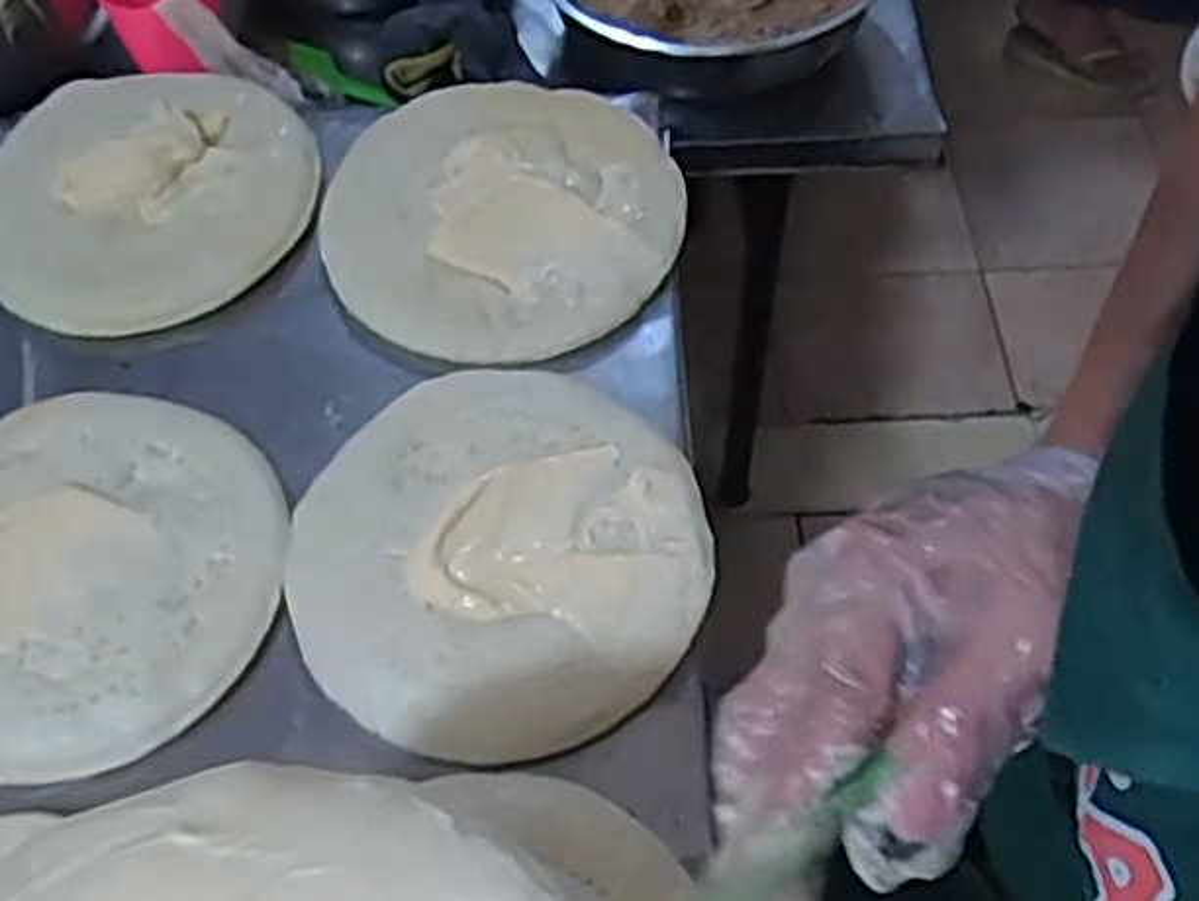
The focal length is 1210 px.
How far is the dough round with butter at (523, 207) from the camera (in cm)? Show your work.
Endpoints: (317, 223), (686, 223)
Real size ≈ 21.5 cm
Size in pixels = 686 − 317 = 369 px
Distance from the camera = focal length × real size / size in pixels = 1210 × 21.5 / 369 = 70.5 cm
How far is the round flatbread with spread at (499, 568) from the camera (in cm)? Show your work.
Endpoints: (287, 568), (714, 568)
Real size ≈ 20.5 cm
Size in pixels = 714 − 287 = 427 px
Distance from the camera = focal length × real size / size in pixels = 1210 × 20.5 / 427 = 58.1 cm
